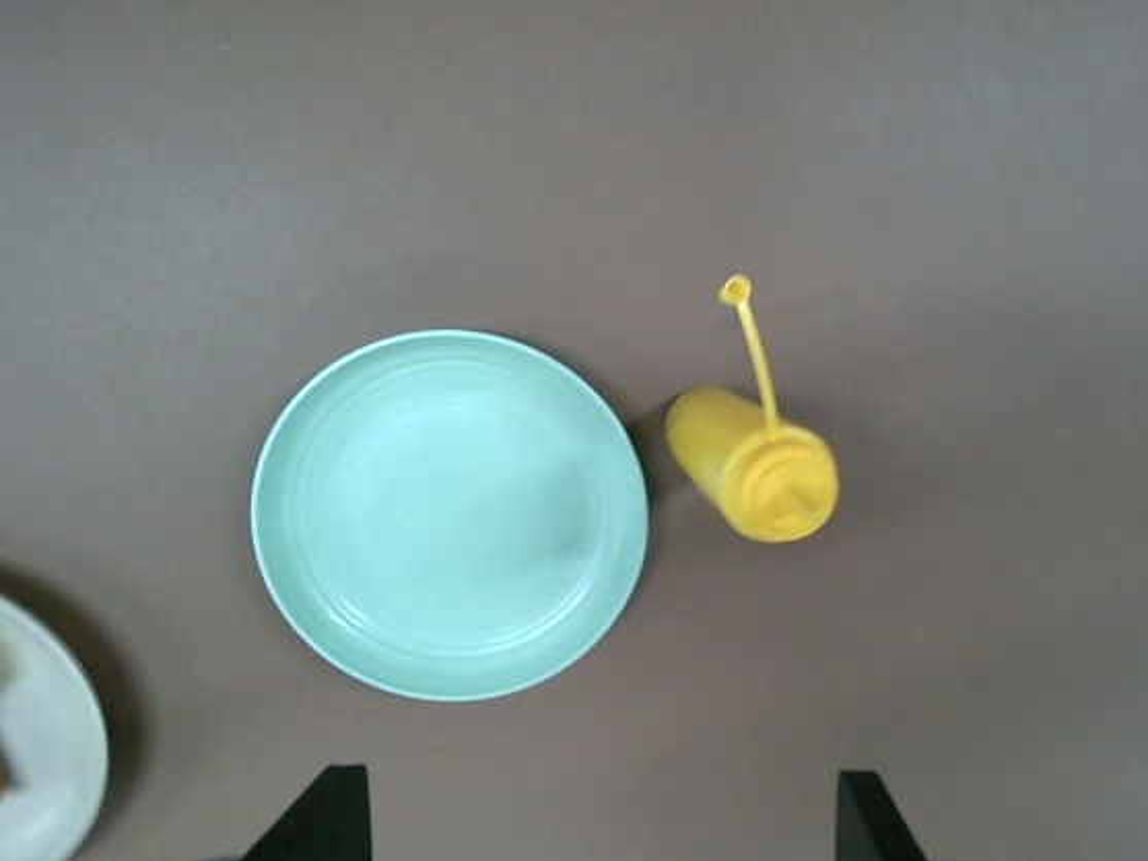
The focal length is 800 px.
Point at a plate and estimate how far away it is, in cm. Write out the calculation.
Location: (450, 493)
Edge pixels: (252, 514), (646, 514)
Apparent size = 646 - 252 = 394 px
Physical size ≈ 19.8 cm
Distance from the camera = focal length * physical size / apparent size = 800 * 19.8 / 394 = 40.2 cm
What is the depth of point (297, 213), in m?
0.386
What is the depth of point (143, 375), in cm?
39.1
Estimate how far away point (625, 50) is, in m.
0.394
